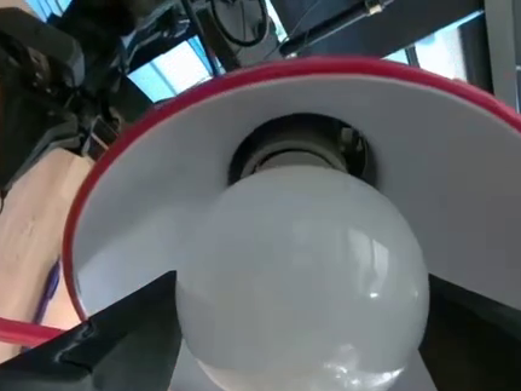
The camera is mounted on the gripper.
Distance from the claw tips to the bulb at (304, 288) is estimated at 3.4 centimetres.
